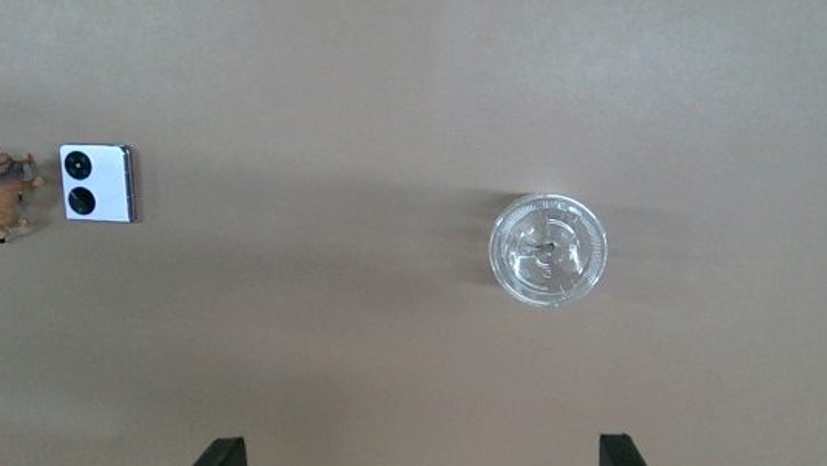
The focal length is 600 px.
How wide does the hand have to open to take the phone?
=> 7.9 cm
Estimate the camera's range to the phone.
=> 64.9 cm
